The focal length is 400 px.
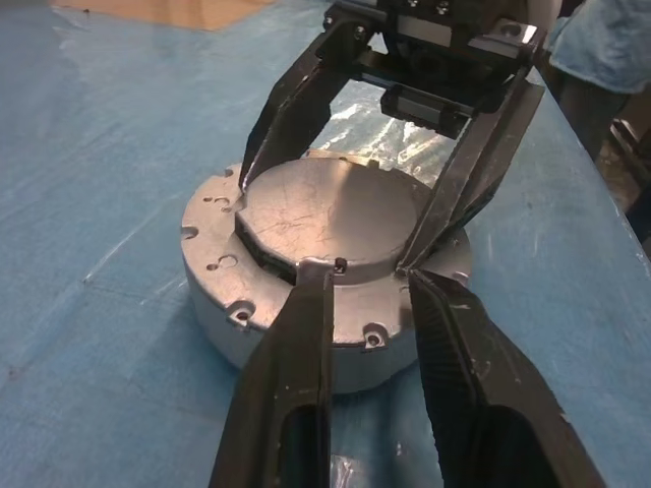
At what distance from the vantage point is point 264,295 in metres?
0.111

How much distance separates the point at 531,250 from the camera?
20.0 cm

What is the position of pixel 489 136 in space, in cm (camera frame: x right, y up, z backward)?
(4.9, 3.3, -12.0)

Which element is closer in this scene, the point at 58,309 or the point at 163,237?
the point at 58,309

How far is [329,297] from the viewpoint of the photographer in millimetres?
87

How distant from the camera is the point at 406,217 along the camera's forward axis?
12.9 cm

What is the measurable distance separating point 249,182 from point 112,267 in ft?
0.245

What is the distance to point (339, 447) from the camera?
0.396 ft

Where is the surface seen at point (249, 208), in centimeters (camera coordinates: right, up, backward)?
(-2.4, 1.2, -12.6)

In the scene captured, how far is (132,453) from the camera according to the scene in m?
0.114

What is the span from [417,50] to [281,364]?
0.127m

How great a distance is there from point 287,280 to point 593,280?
0.156m

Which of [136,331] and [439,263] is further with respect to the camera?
[136,331]

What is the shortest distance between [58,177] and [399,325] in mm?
202

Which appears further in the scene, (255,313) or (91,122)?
(91,122)

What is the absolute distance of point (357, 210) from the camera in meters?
0.130

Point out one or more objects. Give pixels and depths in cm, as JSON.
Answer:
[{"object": "motor housing", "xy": [219, 305], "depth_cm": 10.8}]

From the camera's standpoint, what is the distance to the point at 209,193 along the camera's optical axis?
0.139 metres
